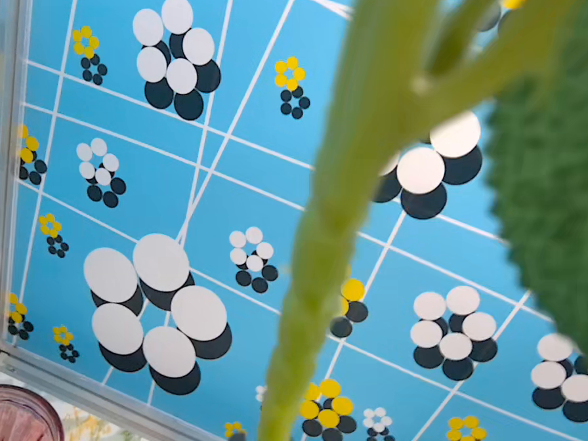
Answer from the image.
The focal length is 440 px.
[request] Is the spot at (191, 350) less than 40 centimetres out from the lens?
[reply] No
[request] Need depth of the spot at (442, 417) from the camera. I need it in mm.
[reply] Approximately 579 millimetres
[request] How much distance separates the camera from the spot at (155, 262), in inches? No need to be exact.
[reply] Approximately 22 inches
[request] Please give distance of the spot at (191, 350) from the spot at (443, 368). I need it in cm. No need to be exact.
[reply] Approximately 32 centimetres
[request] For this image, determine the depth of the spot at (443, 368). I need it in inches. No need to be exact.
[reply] Approximately 22 inches
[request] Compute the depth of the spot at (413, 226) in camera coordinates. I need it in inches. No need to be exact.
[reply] Approximately 20 inches
